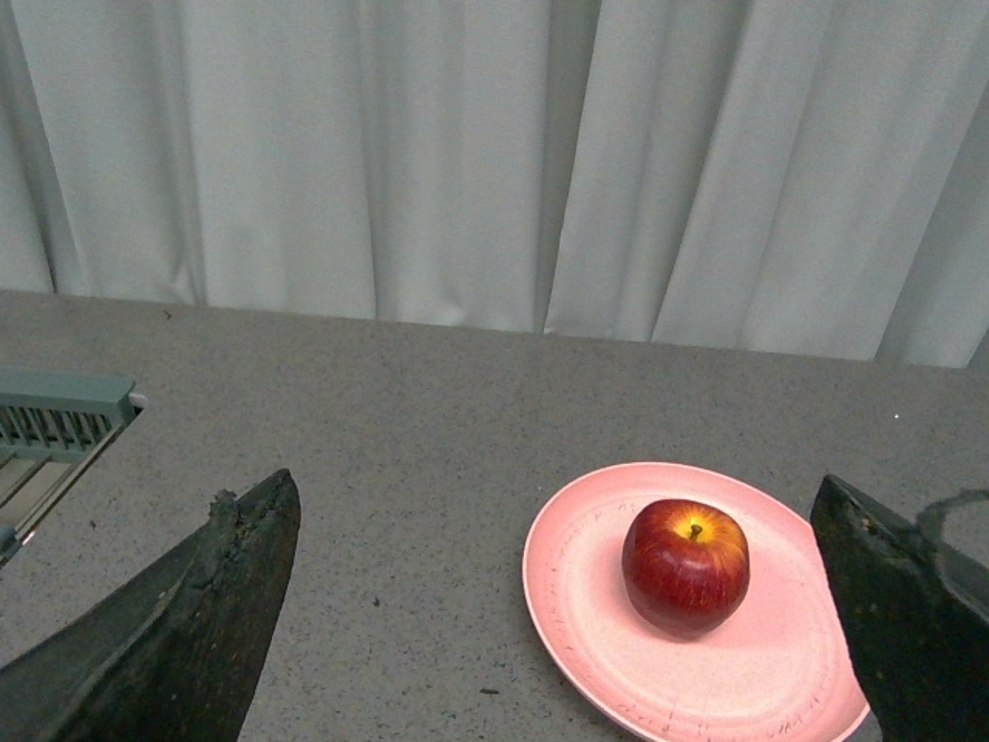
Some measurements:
What's the approach-axis offset to the plate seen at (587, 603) from the fingertips (millimeters)?
200

Vertical misalignment, gripper frame, to the plate: how much and which way (millimeters)? Positive means down.
264

need the TCP aimed at the apple, camera frame up or down?
down

Along the gripper's pointing direction, how far is the fingertip plane from the apple (millimeters)?
177

left or right for the plate
right

The apple sits on which side of the fingers, left or right?
right

